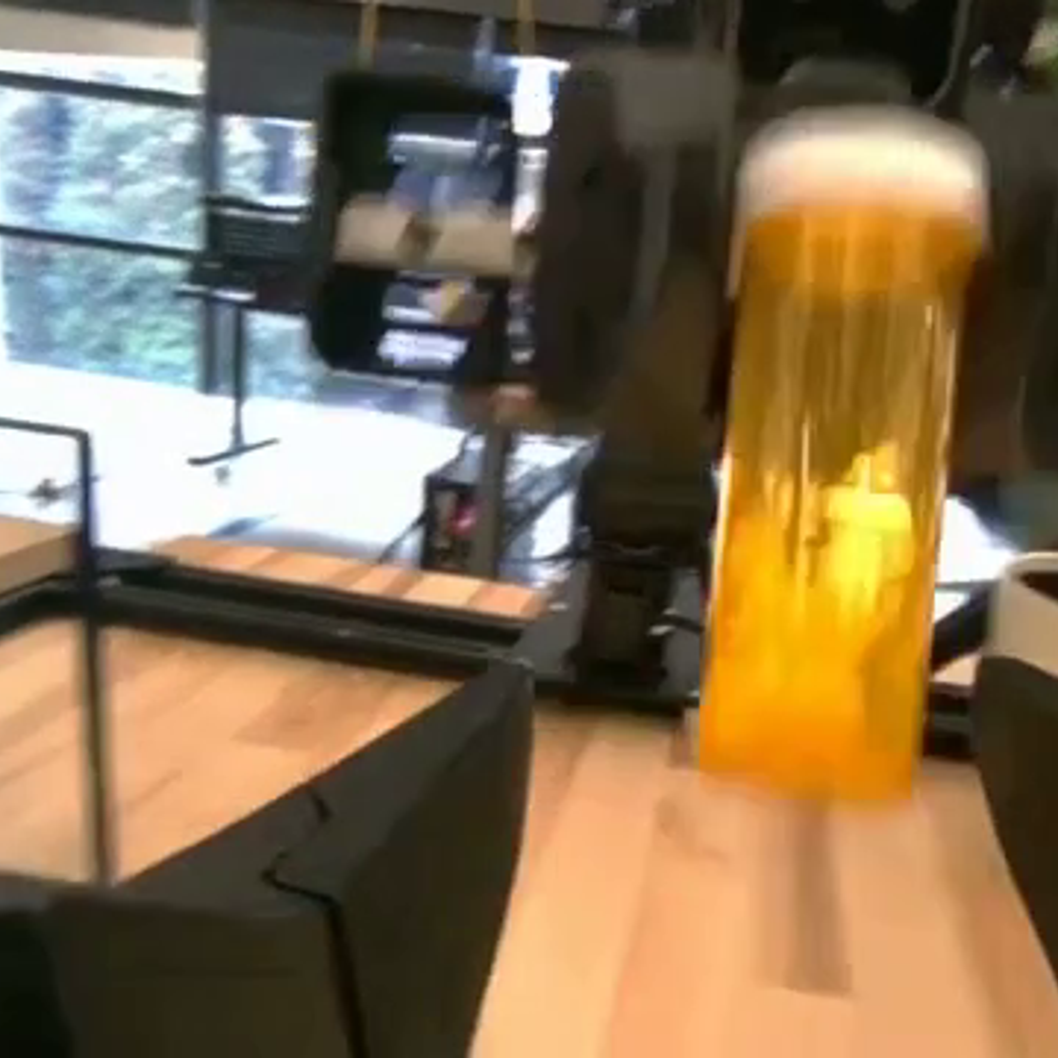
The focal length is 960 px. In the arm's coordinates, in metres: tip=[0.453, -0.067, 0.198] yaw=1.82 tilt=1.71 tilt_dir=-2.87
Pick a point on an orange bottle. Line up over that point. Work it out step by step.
Orange bottle: at (844, 483)
Going straight down, the gripper lands: below the picture
Gap right in the picture ≈ 0.004 m
Gap up in the picture ≈ -0.011 m (measured parallel to the ground, though from here the point appears above the landing spot)
Picture right, in the arm's axes = (cos(yaw), sin(yaw)) = (cos(1.82), sin(1.82)) = (-0.247, 0.969)
Picture up, in the arm's axes = (-sin(yaw), cos(yaw)) = (-0.969, -0.247)
Move = gap right × picture right + gap up × picture up = 0.004 × (-0.247, 0.969) + (-0.011) × (-0.969, -0.247) = (0.010, 0.007) m
Target = tip + move = (0.453, -0.067) + (0.010, 0.007) = (0.463, -0.060) m
Distance to move = √(0.010² + 0.007²) = 0.012 m
Lined up to begin with (within 0.02 m)? 0.012 < 0.02, so yes
